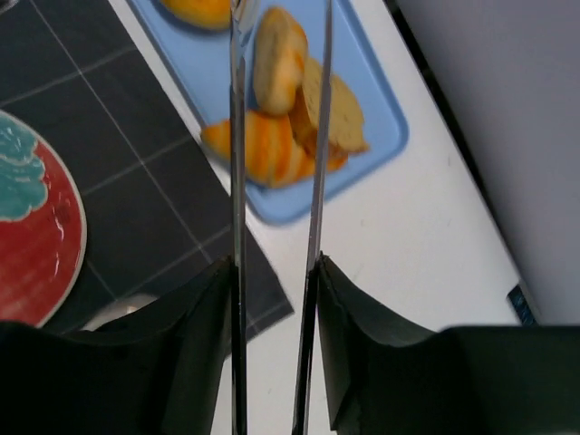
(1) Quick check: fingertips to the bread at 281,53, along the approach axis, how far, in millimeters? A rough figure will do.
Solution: About 230mm
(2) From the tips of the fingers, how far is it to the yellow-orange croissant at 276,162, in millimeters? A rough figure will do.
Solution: About 194mm
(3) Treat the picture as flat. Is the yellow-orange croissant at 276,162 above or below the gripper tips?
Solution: Above
